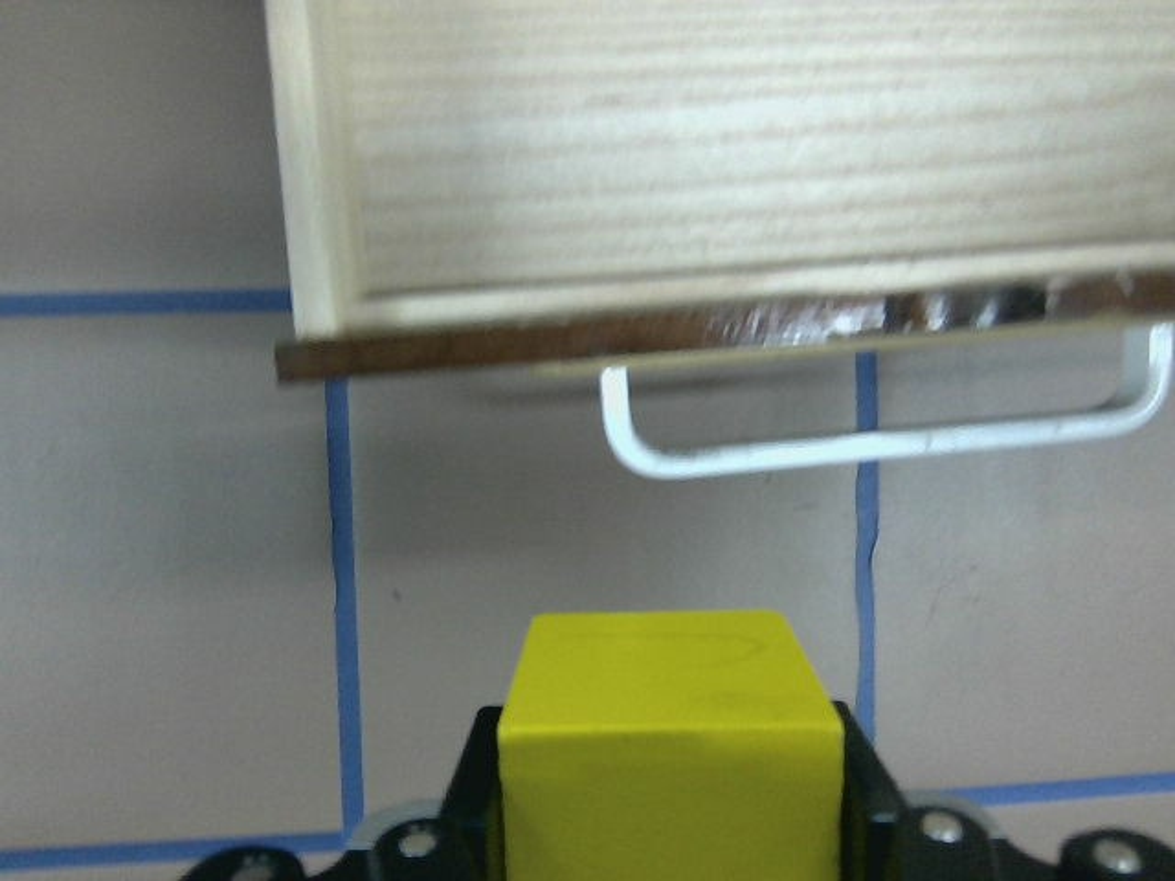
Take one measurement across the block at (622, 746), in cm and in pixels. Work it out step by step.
Physical size ~ 5.0 cm
Opposite edges: (500, 746), (841, 746)
Apparent size = 841 - 500 = 341 px
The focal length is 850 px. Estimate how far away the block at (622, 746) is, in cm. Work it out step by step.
Depth = focal length * physical size / apparent size = 850 * 5.0 / 341 = 12.5 cm
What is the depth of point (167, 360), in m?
0.377
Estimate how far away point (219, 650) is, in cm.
38.7
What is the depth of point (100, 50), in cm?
36.8
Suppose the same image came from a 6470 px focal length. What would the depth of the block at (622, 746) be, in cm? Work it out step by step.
Depth = focal length * physical size / apparent size = 6470 * 5.0 / 341 = 94.9 cm
